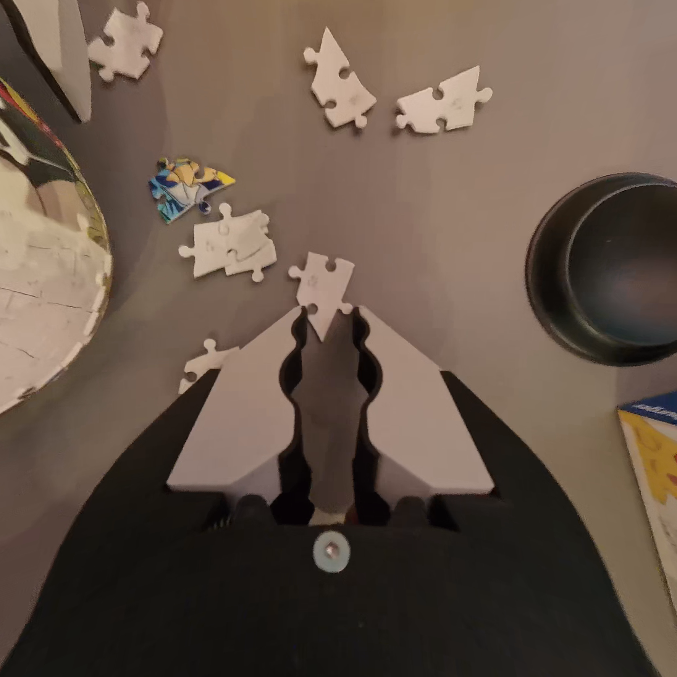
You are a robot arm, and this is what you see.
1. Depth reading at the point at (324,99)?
6.0 inches
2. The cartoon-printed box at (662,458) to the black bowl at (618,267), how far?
3.3 inches
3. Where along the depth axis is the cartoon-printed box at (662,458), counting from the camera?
5.3 inches
